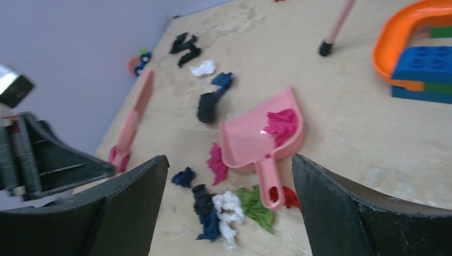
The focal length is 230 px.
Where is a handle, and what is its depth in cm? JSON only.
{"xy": [268, 176], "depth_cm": 31.2}
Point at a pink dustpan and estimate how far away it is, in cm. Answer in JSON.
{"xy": [247, 142], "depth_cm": 39.6}
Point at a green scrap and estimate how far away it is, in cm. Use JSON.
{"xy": [256, 212], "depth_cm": 32.0}
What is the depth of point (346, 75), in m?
0.348
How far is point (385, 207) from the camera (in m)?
0.069
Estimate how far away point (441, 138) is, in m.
0.249
